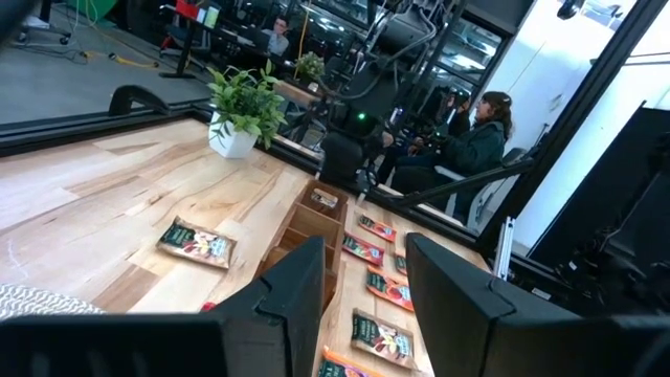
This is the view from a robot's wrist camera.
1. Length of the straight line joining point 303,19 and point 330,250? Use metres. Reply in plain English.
My estimate is 3.68 m.
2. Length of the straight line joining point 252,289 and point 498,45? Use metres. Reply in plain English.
My estimate is 4.00 m.
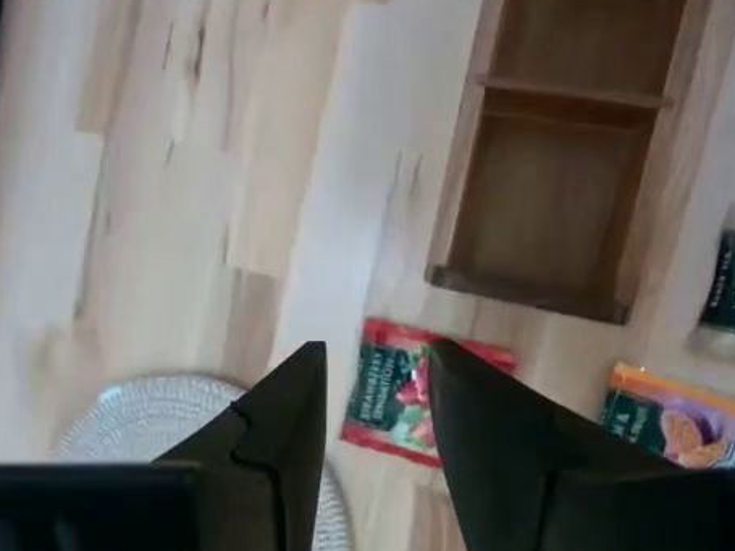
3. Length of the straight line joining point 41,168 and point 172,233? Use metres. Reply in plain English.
My estimate is 0.10 m.
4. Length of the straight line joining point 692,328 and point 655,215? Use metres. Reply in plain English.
My estimate is 0.05 m.
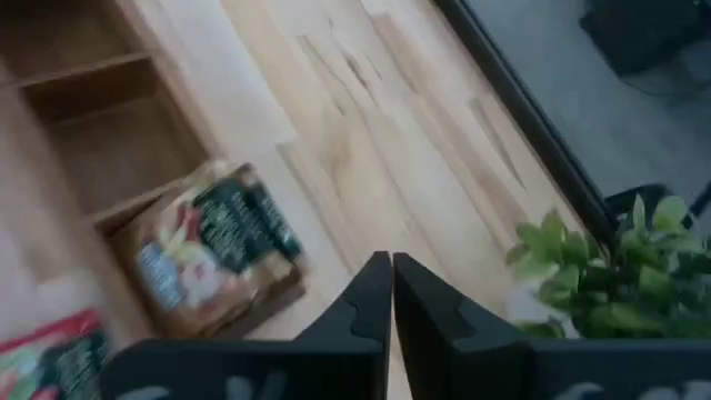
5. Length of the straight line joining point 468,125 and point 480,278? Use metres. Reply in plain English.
My estimate is 0.15 m.
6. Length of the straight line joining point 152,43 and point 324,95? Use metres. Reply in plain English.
My estimate is 0.13 m.
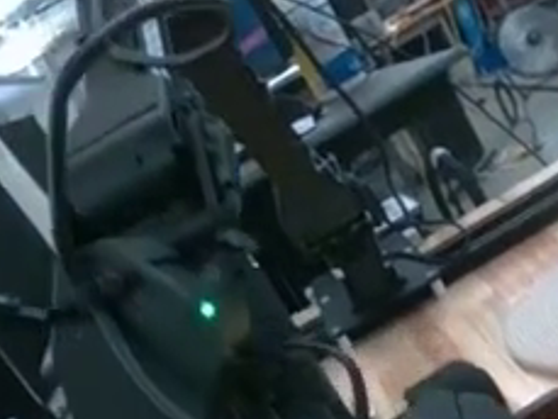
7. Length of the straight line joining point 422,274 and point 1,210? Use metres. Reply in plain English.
My estimate is 3.88 m.
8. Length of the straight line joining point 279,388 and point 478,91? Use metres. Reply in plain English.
My estimate is 4.55 m.
